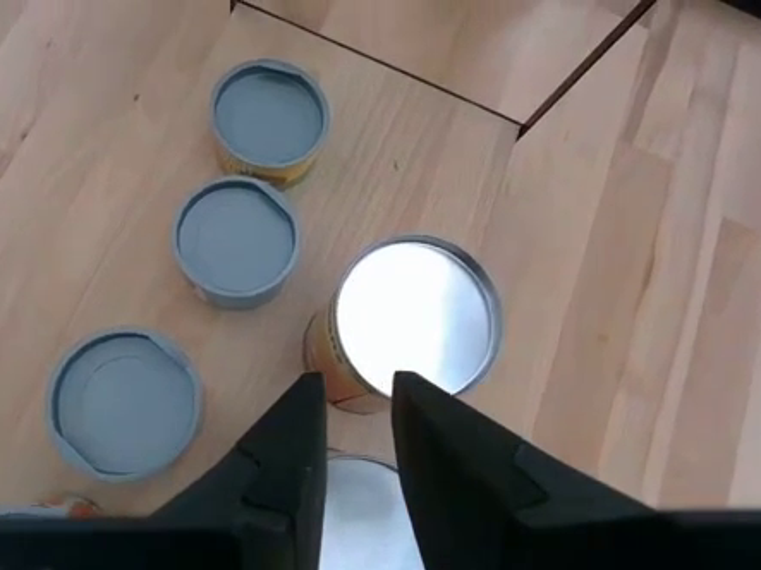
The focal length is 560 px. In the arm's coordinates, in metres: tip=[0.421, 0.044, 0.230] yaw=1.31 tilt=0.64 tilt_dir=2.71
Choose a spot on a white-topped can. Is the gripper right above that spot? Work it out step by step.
White-topped can: at (363, 514)
Where the gripper would land: (288, 441)
Gap right in the picture ~ 0.018 m
Gap up in the picture ~ -0.030 m
Picture right, in the arm's axes = (cos(yaw), sin(yaw)) = (cos(1.31), sin(1.31)) = (0.258, 0.966)
Picture up, in the arm's axes = (-sin(yaw), cos(yaw)) = (-0.966, 0.258)
Move = gap right * picture right + gap up * picture up = 0.018 * (0.258, 0.966) + (-0.030) * (-0.966, 0.258) = (0.034, 0.010) m
New position = tip + move = (0.421, 0.044) + (0.034, 0.010) = (0.455, 0.054) m
Length of the move = sqrt(0.034**2 + 0.010**2) = 0.035 m
Lined up (within 0.02 m)? 0.035 >= 0.02, so no
